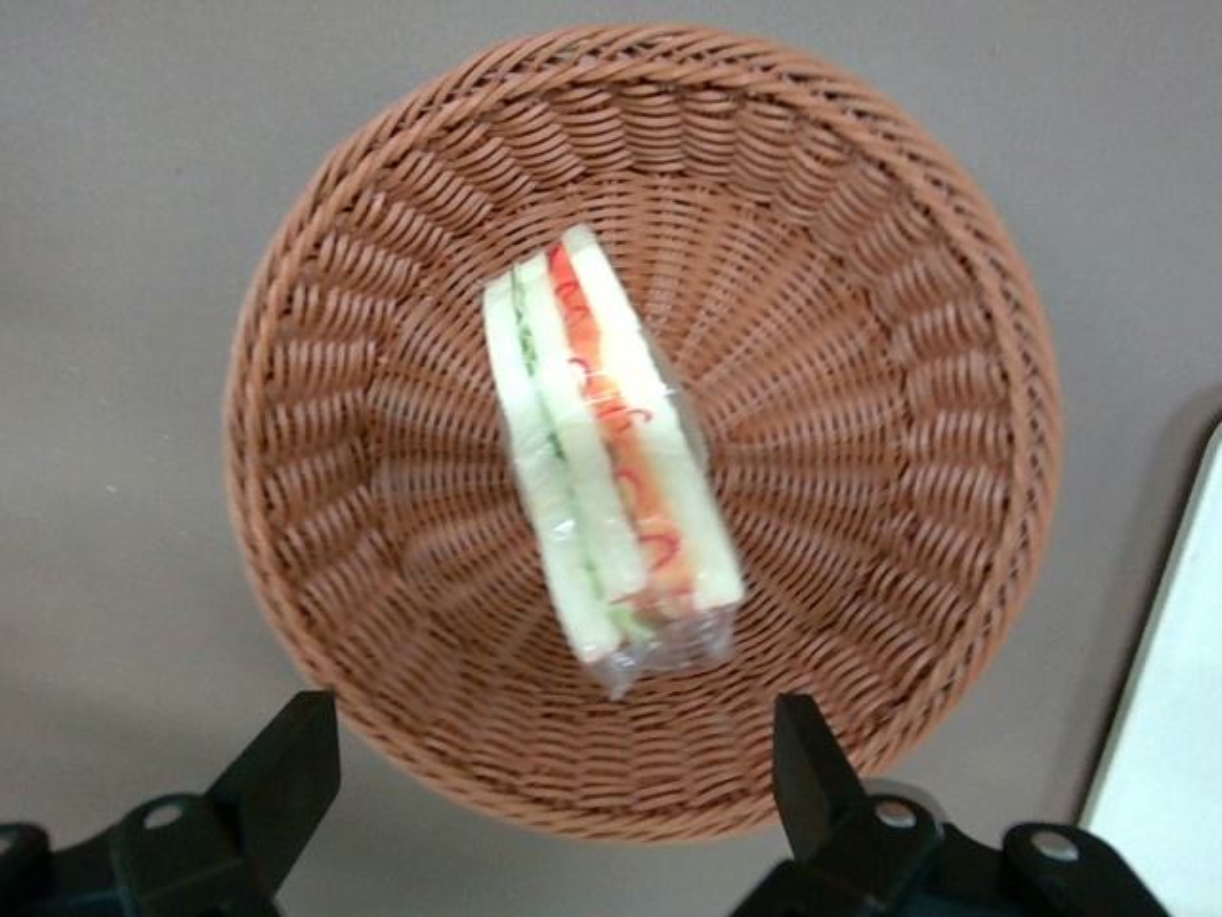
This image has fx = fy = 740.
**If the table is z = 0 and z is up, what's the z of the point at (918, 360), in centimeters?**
~2.4 centimetres

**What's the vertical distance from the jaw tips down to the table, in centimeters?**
~15.9 centimetres

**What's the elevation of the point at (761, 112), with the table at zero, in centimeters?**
~4.9 centimetres

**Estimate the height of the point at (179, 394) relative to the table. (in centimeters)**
~0.0 centimetres

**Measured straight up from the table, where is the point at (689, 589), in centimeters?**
~12.8 centimetres

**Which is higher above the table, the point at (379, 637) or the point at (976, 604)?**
The point at (976, 604)

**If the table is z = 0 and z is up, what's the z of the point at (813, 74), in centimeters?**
~6.0 centimetres

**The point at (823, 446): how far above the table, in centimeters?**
~1.6 centimetres

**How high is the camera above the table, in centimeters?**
~30.8 centimetres

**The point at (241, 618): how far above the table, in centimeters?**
~0.0 centimetres

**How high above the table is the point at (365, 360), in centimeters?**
~1.5 centimetres

